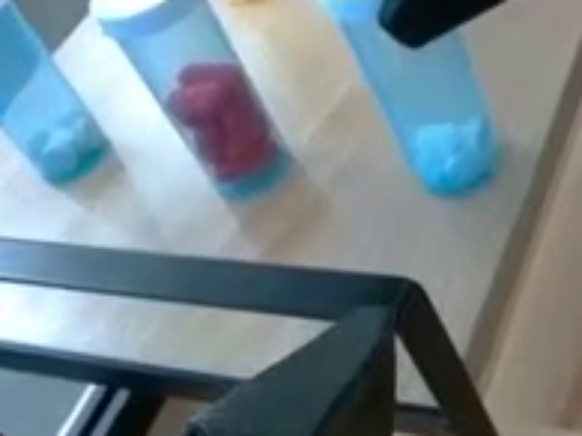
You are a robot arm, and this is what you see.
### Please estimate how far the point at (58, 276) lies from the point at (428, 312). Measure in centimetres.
8.2 cm

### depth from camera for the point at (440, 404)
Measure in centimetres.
18.4 cm

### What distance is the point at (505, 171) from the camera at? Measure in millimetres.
226 mm

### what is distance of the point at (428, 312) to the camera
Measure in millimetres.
173 mm

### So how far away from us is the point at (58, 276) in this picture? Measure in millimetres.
214 mm

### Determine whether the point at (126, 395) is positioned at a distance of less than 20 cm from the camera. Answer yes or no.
no

